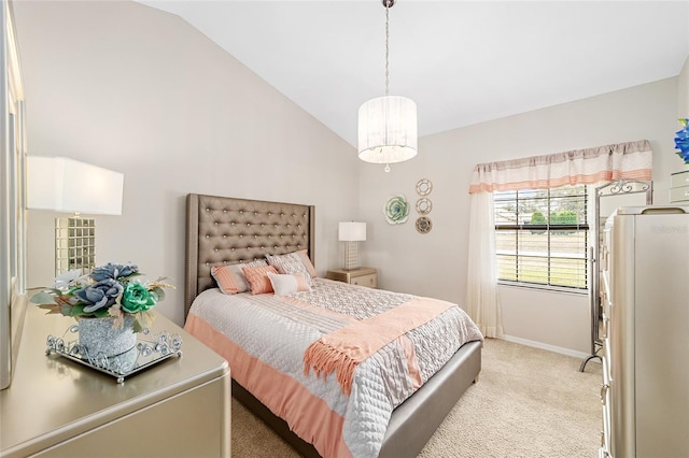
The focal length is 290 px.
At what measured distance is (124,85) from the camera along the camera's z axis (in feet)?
7.61

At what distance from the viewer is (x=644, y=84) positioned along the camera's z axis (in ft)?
8.35

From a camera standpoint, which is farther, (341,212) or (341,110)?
(341,212)

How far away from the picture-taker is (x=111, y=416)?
625mm

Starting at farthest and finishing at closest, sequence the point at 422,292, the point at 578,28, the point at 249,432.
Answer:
the point at 422,292, the point at 578,28, the point at 249,432

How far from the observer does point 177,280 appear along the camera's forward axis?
2635mm

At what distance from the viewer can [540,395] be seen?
2.25 metres

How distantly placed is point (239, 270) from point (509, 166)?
3.08 meters

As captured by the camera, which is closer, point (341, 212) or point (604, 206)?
point (604, 206)

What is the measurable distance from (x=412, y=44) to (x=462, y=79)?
68 centimetres

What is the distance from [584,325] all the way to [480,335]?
1.37 metres

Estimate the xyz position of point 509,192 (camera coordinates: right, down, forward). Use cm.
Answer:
(190, -41, 330)

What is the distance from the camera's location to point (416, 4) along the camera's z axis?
6.95 ft

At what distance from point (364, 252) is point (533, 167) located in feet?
8.15

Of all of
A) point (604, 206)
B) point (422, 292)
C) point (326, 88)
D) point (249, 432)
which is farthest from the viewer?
point (422, 292)

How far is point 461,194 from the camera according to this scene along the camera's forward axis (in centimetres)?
358

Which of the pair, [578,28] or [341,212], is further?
[341,212]

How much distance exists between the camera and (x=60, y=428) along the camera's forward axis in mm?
566

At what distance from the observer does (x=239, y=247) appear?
3025 mm

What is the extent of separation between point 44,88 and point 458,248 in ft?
13.2

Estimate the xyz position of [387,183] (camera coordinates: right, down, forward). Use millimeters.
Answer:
(630, -678, 4262)

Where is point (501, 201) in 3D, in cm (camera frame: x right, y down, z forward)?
(184, -32, 337)

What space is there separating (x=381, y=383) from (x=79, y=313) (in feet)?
4.03
